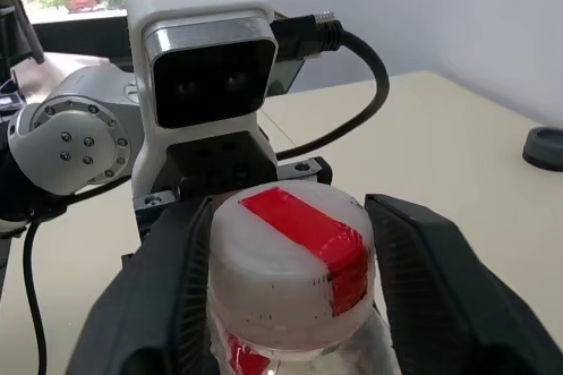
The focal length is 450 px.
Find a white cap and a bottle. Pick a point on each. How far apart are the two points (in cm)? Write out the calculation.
White cap: pixel (291, 241), depth: about 9.0 cm
Bottle: pixel (304, 354), depth: about 9.4 cm
Gap across the image: about 2.5 cm
Depth gap = 9.4 - 9.0 = 0.4 cm
Distance = sqrt(gap across the image^2 + depth gap^2) = sqrt(2.5^2 + 0.4^2) = 2.5 cm
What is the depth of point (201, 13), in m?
0.139
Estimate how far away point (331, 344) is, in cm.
9.3
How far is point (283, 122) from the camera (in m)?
0.685
